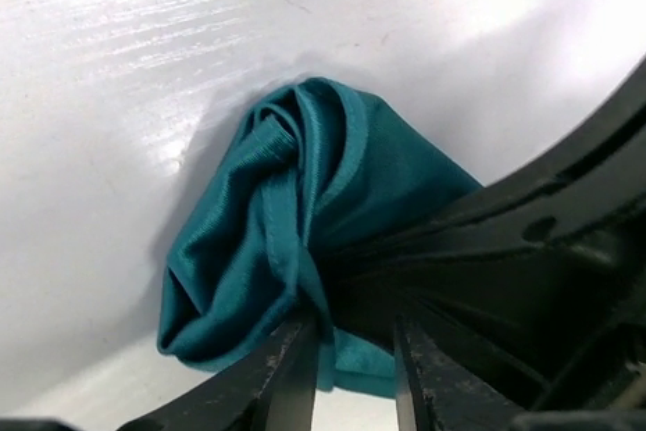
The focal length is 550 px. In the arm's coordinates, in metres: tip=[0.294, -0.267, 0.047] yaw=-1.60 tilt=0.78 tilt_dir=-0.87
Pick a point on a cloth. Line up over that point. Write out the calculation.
Cloth: pixel (324, 171)
Spot straight below the gripper: (331, 305)
Error right in the picture ≈ 0.000 m
Error up in the picture ≈ 0.039 m
Picture right, in the arm's axes = (cos(yaw), sin(yaw)) = (cos(-1.60), sin(-1.60)) = (-0.029, -1.000)
Picture up, in the arm's axes = (-sin(yaw), cos(yaw)) = (1.000, -0.029)
Move = error right × picture right + error up × picture up = 0.000 × (-0.029, -1.000) + 0.039 × (1.000, -0.029) = (0.039, -0.001) m
New position = tip + move = (0.294, -0.267) + (0.039, -0.001) = (0.333, -0.268) m
Distance to move = √(0.039² + (-0.001)²) = 0.039 m
Lined up before the move (within 0.02 m)? 0.039 ≥ 0.02, so no
